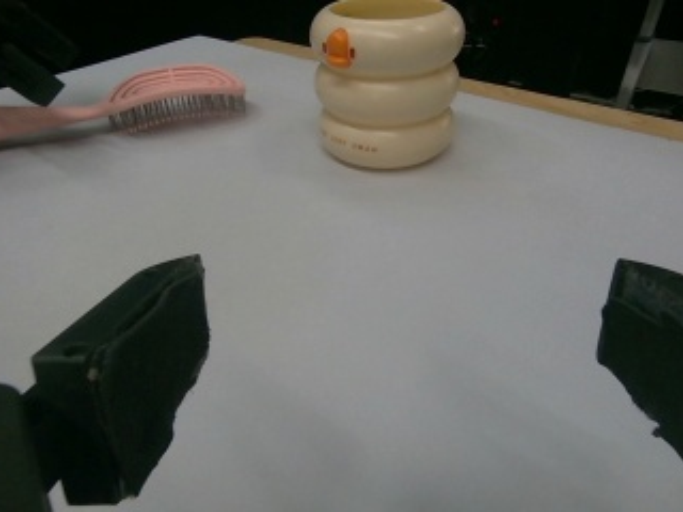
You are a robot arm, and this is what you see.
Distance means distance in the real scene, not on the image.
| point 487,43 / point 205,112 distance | 174.2 centimetres |
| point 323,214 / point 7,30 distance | 28.9 centimetres |
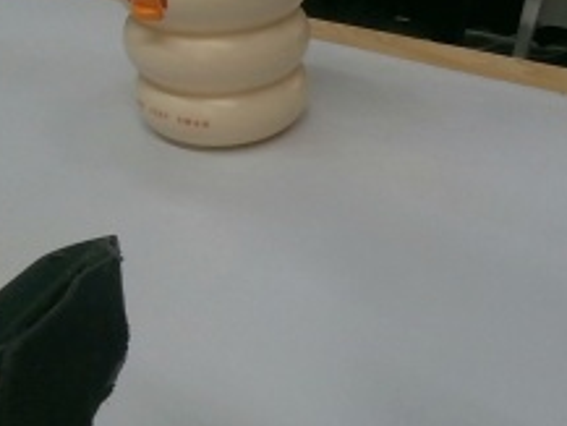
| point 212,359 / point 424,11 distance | 184.4 centimetres |
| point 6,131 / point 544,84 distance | 37.7 centimetres |
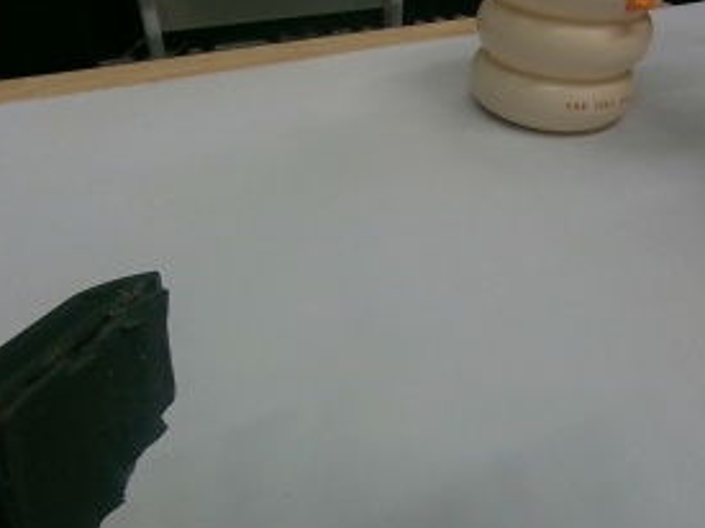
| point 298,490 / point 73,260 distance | 14.6 centimetres |
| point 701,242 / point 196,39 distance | 176.4 centimetres |
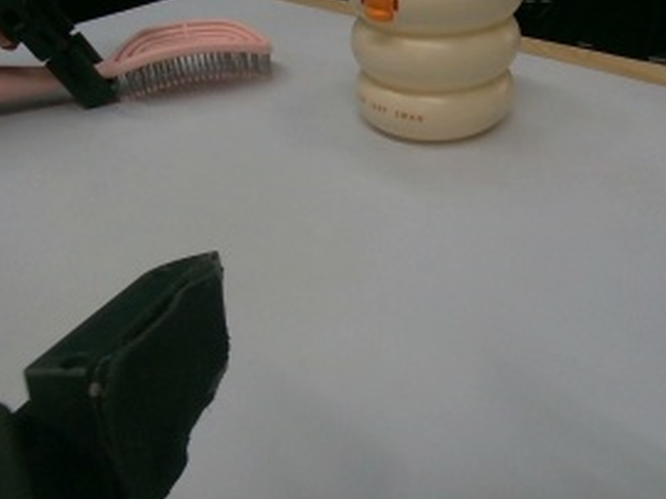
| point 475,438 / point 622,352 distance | 6.8 centimetres |
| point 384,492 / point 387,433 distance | 2.0 centimetres |
